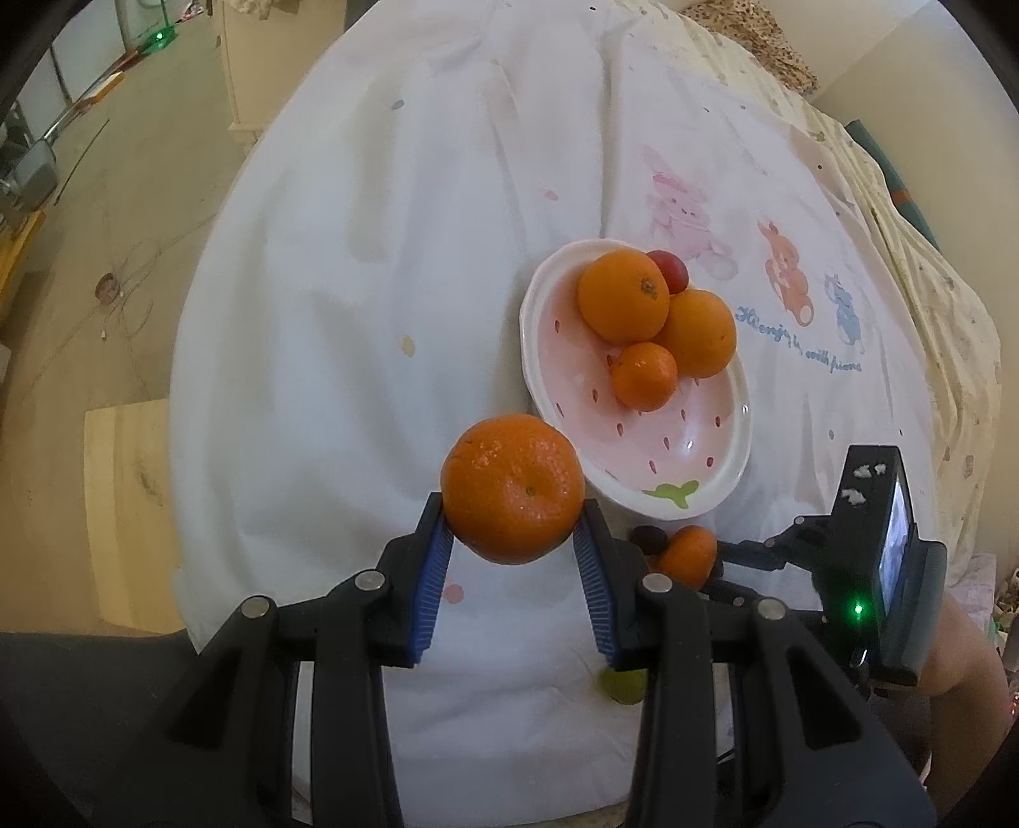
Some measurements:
Q1. If the goal is to get the red cherry tomato at (670, 265) farther from the photo's vertical midline, should I tap its left or right side?
A1. left

Q2. Splitting the picture with one vertical line so the small orange at (511, 476) and the red cherry tomato at (670, 265) land on different sides, which side gets the small orange at (511, 476): left or right?
A2. left

Q3. If a second camera were placed far out along the first camera's view direction, facing back at it, which object would it see as closer, the small orange at (511, 476) or the red cherry tomato at (670, 265)?
A3. the red cherry tomato

